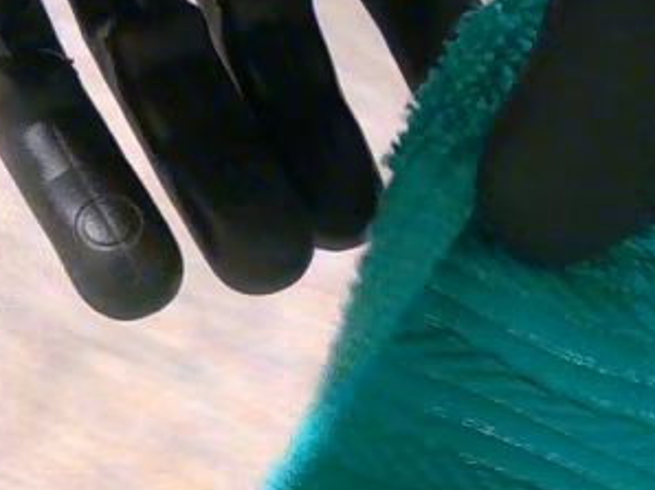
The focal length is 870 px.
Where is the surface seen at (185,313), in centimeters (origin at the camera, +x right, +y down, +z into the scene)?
(-9.0, 4.4, 55.2)

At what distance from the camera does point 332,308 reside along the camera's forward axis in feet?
1.896

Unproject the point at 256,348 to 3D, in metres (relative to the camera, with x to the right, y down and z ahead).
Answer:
(-0.046, 0.068, 0.563)

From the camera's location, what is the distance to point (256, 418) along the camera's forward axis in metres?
0.561

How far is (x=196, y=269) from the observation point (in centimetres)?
55.4

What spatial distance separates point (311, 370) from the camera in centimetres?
57.3

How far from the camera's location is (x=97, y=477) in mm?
535

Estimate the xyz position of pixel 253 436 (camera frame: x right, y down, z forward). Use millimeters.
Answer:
(-48, 126, 561)

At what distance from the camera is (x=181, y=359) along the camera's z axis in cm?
55.0

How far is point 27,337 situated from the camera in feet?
1.728

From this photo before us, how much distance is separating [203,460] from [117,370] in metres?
0.080

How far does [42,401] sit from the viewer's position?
0.528 meters

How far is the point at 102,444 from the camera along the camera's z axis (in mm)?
536
